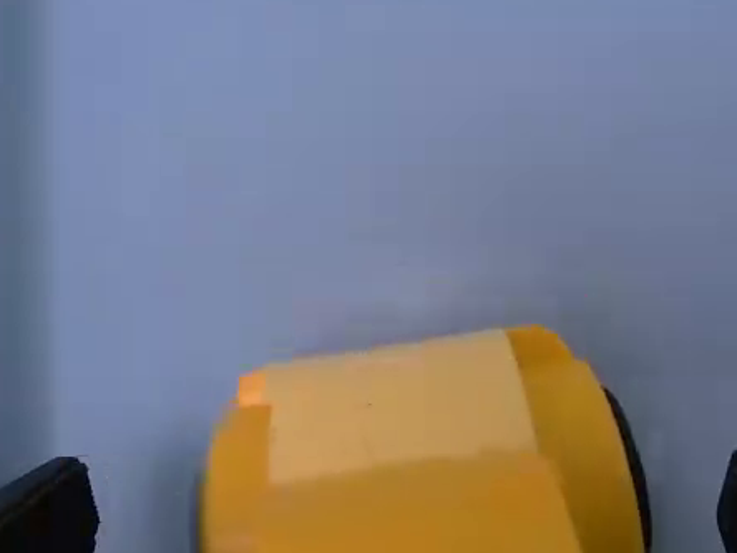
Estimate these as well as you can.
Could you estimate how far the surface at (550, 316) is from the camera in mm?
120mm
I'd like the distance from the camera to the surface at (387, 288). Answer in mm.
124mm
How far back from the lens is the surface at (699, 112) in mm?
124mm
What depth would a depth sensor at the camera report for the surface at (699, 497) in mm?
113mm
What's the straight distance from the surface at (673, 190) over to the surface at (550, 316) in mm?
34mm
